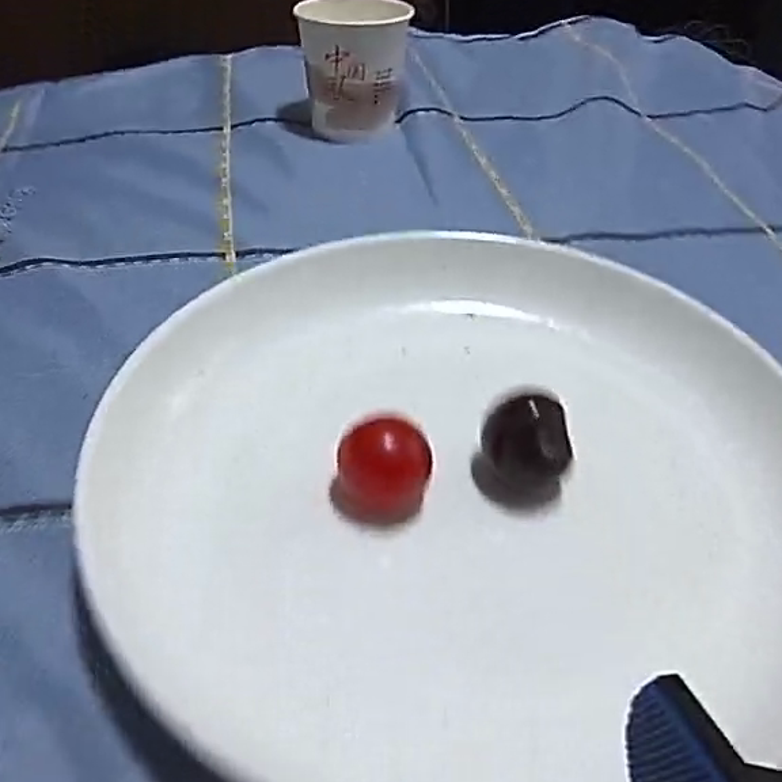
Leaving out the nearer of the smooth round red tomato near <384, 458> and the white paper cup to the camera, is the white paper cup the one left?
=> Yes.
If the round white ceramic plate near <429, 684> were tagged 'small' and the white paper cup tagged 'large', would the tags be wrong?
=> Yes.
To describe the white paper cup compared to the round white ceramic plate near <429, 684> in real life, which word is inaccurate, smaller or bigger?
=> Bigger.
